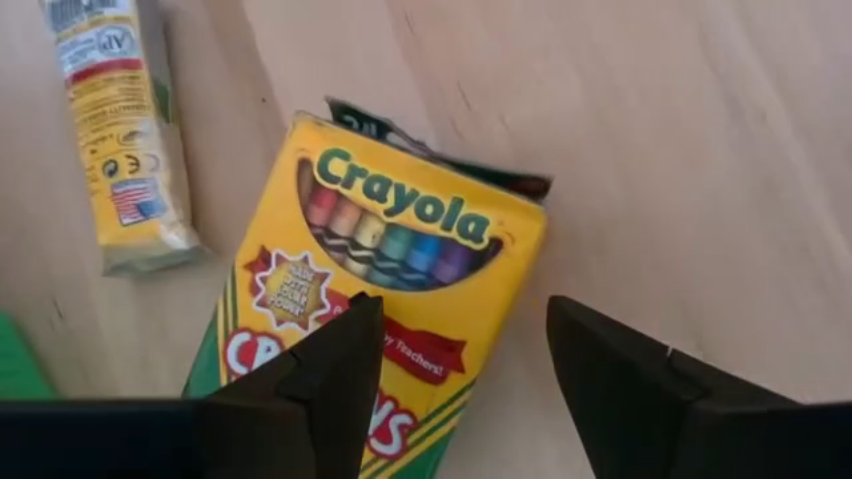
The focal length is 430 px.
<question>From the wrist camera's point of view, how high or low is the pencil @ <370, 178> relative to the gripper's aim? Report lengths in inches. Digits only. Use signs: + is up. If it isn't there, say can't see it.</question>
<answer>can't see it</answer>
